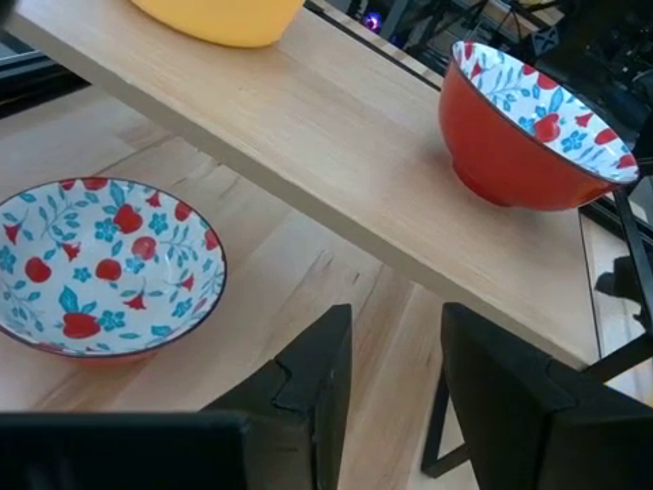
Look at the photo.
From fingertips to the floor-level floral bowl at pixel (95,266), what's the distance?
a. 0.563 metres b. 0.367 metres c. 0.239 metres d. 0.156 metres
c
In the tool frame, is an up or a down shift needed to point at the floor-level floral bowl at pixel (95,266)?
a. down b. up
a
